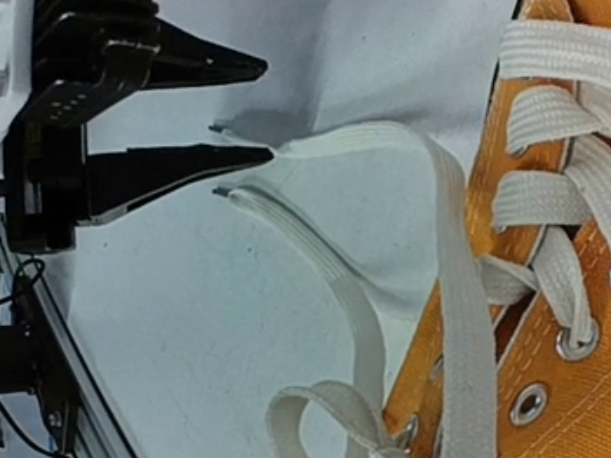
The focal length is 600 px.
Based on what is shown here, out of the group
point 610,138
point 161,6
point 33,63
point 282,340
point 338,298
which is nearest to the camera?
point 610,138

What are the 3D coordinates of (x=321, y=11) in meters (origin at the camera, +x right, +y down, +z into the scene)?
(0.006, -0.093, 0.245)

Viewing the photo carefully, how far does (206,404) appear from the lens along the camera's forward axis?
0.309 meters

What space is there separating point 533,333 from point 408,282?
0.330ft

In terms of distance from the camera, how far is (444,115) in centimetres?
19.4

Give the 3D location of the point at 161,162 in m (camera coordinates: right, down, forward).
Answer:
(-0.051, -0.024, 0.207)

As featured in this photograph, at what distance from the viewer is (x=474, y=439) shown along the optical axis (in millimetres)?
90

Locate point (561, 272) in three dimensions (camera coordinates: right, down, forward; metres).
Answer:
(0.047, 0.008, 0.103)

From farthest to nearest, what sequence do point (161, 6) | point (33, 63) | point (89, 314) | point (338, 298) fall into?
point (89, 314), point (161, 6), point (338, 298), point (33, 63)

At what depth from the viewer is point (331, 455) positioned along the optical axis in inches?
8.91

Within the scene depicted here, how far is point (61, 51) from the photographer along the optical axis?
0.409 ft

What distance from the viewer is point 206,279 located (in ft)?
1.014

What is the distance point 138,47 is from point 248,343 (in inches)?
7.07

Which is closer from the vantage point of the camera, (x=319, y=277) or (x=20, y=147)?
(x=20, y=147)

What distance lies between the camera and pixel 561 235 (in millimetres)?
105

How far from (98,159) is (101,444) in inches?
11.34

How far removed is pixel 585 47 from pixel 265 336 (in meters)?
0.200

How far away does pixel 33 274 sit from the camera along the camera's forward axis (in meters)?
0.549

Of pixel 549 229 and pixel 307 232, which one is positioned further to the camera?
pixel 307 232

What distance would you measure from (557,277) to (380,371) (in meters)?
0.117

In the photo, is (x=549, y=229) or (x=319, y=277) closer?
(x=549, y=229)

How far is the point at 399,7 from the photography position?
21.1cm

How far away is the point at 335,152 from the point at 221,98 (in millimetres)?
95
